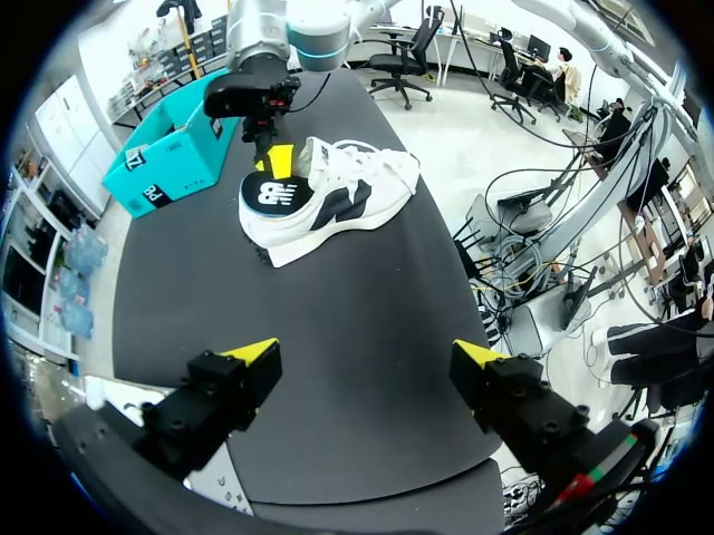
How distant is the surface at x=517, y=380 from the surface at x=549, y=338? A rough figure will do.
~950 mm
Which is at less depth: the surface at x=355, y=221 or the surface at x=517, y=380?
the surface at x=517, y=380
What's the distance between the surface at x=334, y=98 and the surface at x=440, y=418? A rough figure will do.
~768 mm
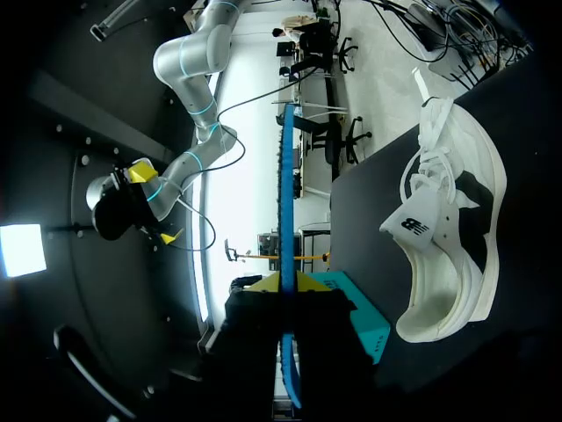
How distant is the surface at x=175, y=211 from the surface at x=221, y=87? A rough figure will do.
~2681 mm
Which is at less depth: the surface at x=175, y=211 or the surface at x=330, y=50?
the surface at x=330, y=50
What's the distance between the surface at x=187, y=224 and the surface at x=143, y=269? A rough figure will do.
~1202 mm
